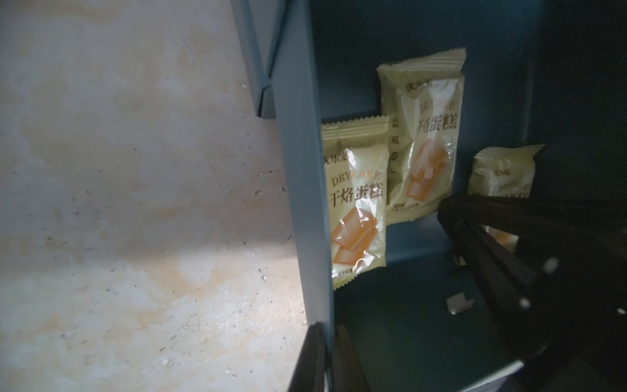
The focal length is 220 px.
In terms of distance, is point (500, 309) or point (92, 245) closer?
point (500, 309)

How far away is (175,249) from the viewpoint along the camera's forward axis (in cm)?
16.2

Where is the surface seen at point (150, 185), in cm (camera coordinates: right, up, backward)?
(-11.9, 1.2, -15.6)

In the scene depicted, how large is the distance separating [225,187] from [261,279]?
0.246 feet

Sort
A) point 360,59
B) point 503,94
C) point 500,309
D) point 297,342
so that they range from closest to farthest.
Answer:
point 500,309
point 360,59
point 503,94
point 297,342

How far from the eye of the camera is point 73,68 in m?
0.14

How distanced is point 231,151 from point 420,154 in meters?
0.13

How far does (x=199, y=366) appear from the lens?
16.9 centimetres

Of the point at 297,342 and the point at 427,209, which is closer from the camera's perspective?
the point at 427,209

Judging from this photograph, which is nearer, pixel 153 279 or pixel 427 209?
pixel 427 209

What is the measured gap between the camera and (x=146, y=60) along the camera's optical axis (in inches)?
5.99

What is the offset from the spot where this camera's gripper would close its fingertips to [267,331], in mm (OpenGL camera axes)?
(-42, -51, -88)

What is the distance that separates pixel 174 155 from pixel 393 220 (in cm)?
15.8

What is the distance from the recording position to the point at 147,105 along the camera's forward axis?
153 mm

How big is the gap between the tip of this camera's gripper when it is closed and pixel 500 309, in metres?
0.09

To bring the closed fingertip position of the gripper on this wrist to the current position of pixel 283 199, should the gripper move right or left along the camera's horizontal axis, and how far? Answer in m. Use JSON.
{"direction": "left", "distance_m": 0.028}

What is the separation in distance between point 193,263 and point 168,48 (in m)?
0.15

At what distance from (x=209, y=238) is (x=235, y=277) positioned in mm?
35

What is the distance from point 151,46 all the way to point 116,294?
0.16 m

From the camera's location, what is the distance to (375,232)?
4.52 inches

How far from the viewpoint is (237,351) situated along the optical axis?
0.18 meters

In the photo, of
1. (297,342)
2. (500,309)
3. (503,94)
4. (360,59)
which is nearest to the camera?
(500,309)

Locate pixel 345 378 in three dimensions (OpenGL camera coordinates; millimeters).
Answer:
(8, -47, -63)

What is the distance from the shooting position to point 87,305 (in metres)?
0.15

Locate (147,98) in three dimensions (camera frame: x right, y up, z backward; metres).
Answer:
(-0.119, 0.068, -0.153)

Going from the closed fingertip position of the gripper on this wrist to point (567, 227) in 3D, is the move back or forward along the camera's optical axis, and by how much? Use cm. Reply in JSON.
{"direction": "back", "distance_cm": 1.8}

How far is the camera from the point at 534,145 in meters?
0.16
